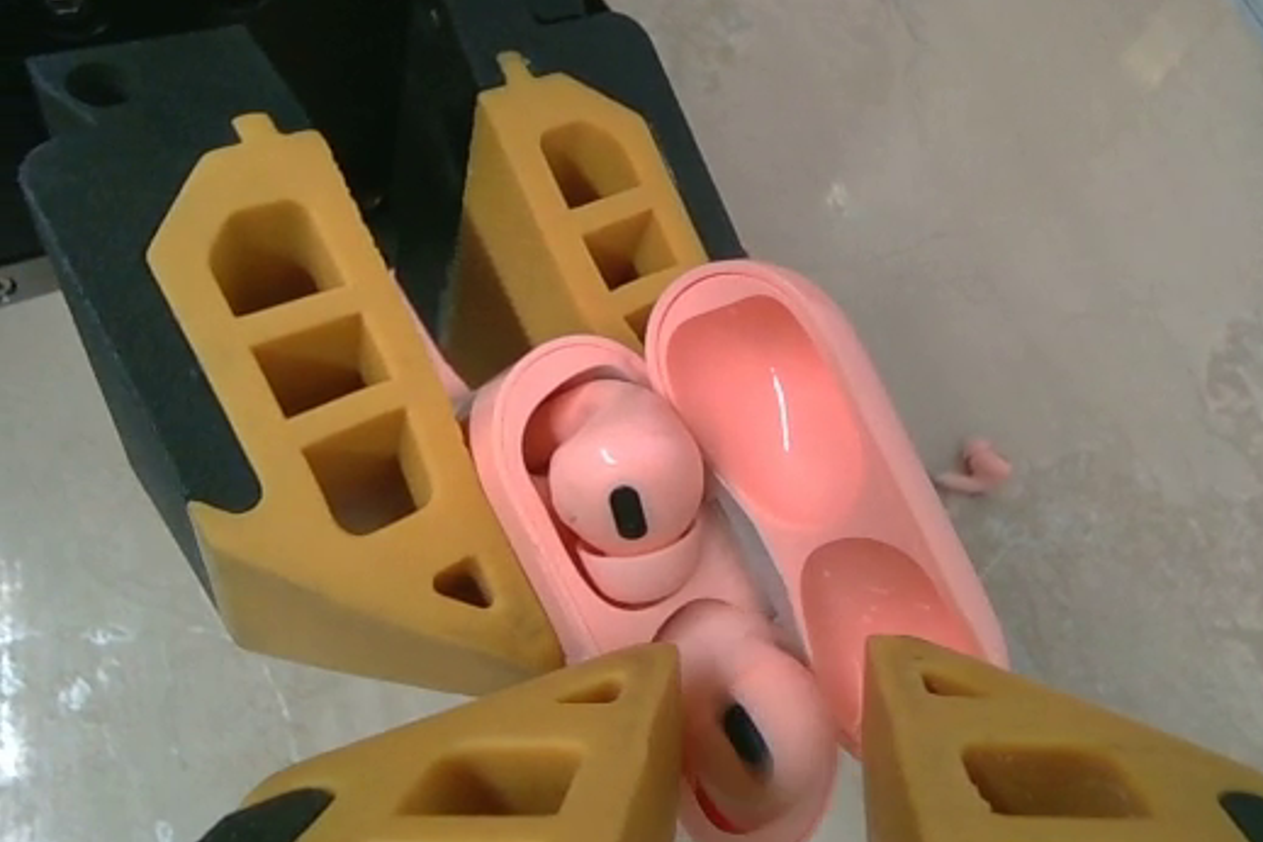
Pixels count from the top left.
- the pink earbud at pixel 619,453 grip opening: 1.5 cm
